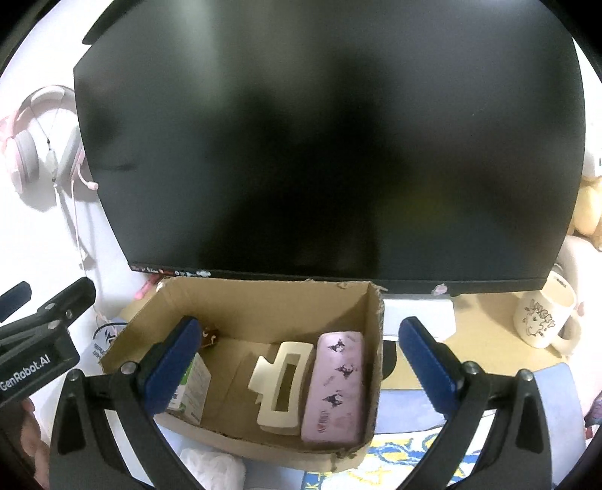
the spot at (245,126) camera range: 159 millimetres.
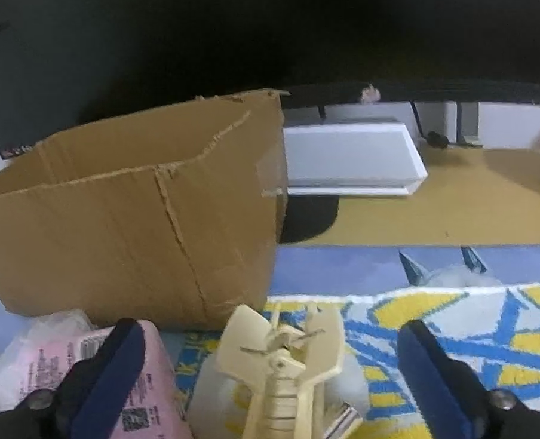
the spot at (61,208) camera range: 163 millimetres.
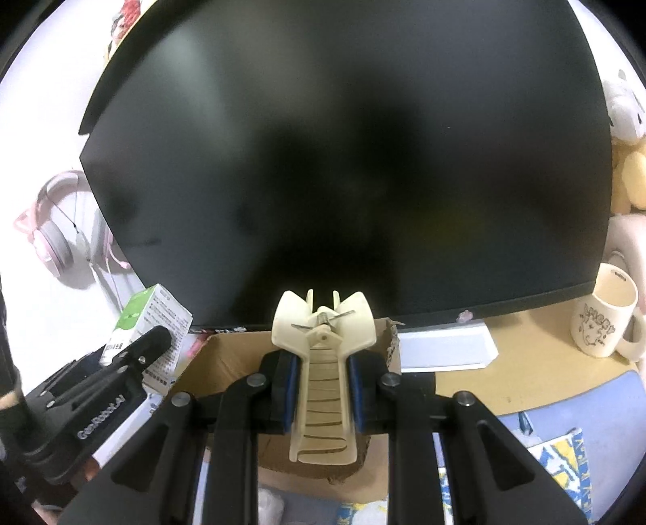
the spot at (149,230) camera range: 255 millimetres.
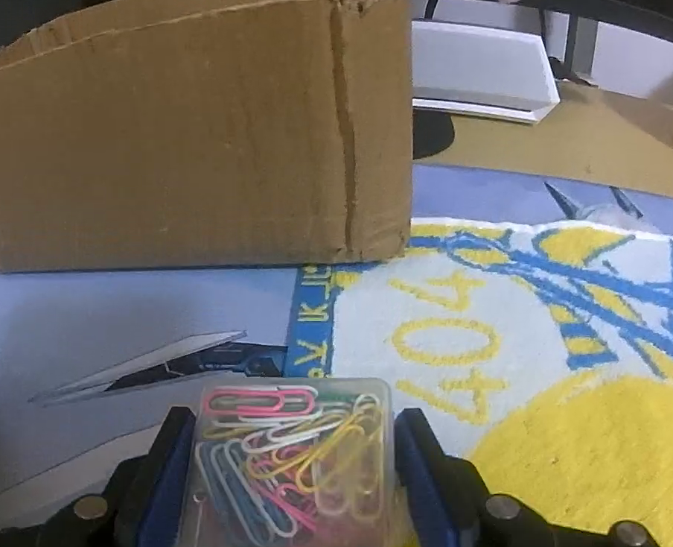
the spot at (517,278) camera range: 187 millimetres.
